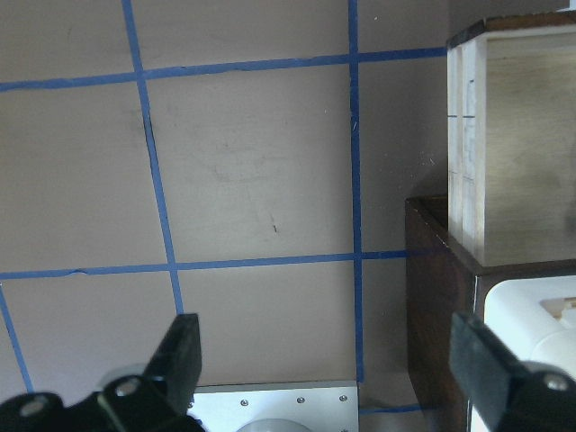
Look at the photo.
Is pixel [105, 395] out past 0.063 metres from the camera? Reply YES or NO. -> YES.
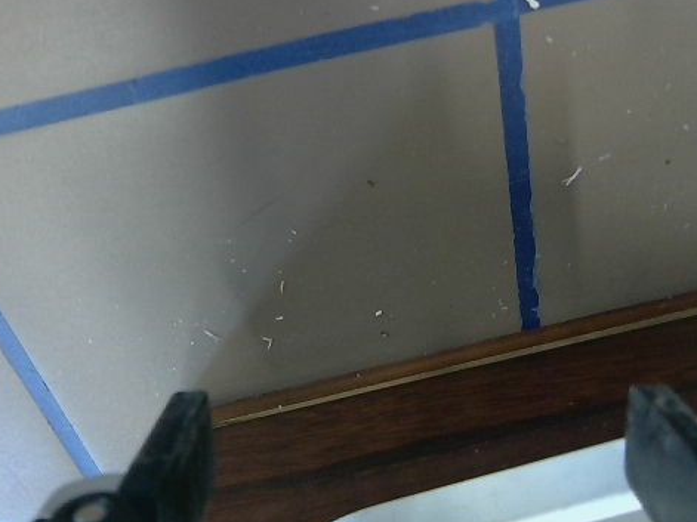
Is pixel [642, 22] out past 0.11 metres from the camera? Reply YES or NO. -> YES.
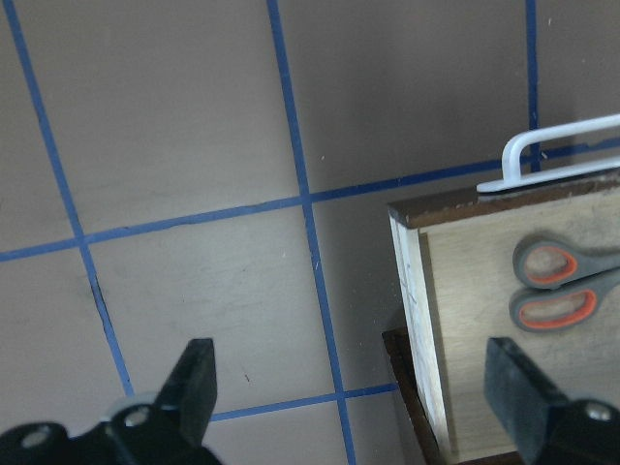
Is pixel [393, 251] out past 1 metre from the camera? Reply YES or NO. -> NO.
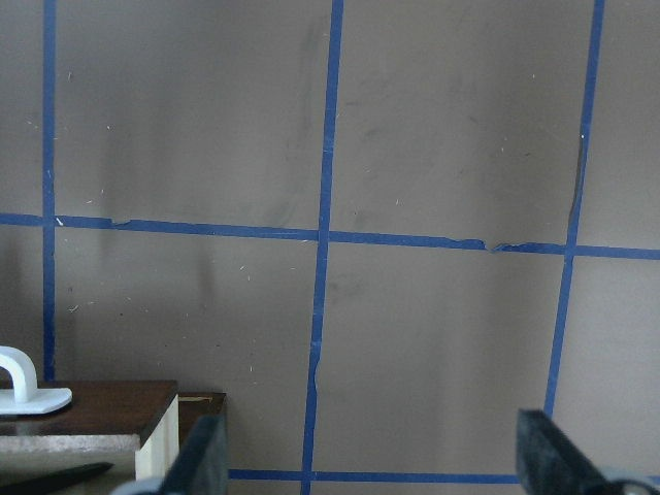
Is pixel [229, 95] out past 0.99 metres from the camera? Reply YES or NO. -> NO.
